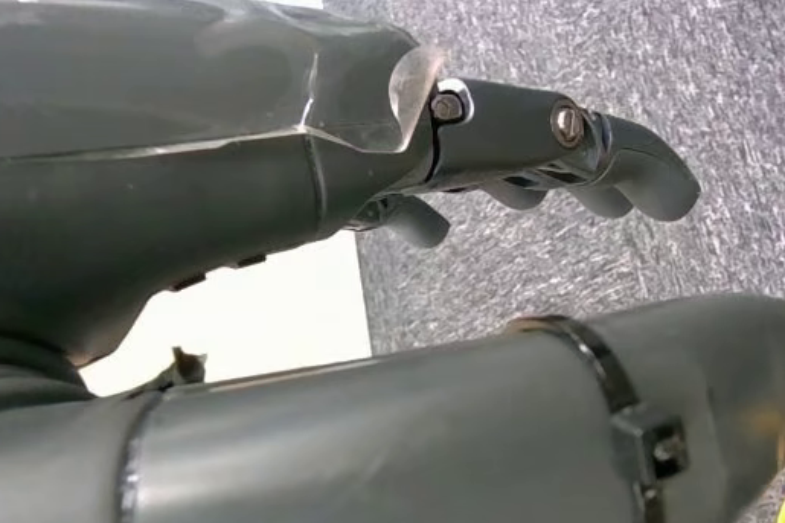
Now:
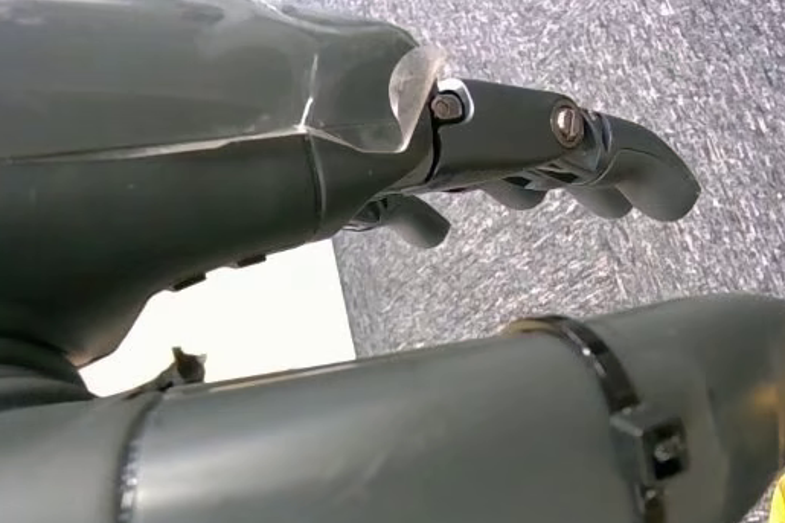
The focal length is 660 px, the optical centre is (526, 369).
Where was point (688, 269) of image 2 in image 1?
[712, 272]
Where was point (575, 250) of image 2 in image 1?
[598, 243]
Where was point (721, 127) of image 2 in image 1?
[760, 129]
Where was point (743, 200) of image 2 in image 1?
[776, 207]
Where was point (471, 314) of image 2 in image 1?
[488, 301]
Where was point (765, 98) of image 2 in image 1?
out of view
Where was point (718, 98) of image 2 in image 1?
[759, 99]
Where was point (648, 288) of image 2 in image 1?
[670, 289]
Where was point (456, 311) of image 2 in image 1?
[472, 294]
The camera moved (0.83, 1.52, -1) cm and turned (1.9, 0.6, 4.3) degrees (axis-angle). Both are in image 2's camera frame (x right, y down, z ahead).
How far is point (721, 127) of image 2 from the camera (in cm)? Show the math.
Same point in image 1: (760, 129)
Lens distortion: small
Without the rotation = (760, 129) rotated by (-1.9, -0.6, -4.3) degrees = (732, 138)
Parallax in x = 732 − 721 = 11 px
Pixels from centre = 732 − 526 = 206 px
Depth = (focal length × move right − pixels from centre × move ahead) ÷ parallax = (660 × 0.83 − 206 × (-1)) ÷ 11 = (547.8 − (-206)) ÷ 11 = 753.8 ÷ 11 = 68.5 cm
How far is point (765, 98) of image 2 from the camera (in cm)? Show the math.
Same point in image 1: out of view, so can't triangulate
Depth by eye ≈ 64.6 cm
